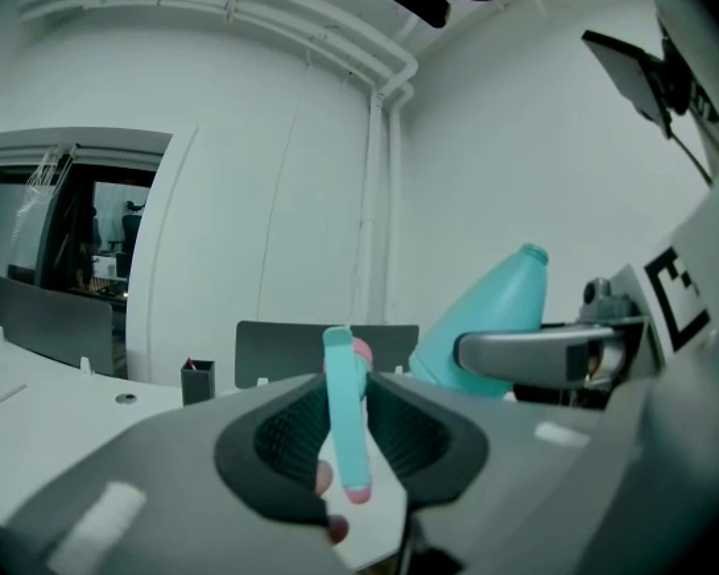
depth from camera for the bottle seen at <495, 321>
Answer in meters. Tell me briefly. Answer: Around 0.121m.
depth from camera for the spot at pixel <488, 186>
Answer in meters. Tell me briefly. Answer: Around 0.903m.
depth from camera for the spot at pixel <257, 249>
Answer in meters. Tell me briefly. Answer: Around 0.809m.
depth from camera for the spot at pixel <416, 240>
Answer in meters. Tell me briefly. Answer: Around 1.230m.
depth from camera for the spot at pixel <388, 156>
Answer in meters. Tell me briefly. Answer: Around 1.258m.
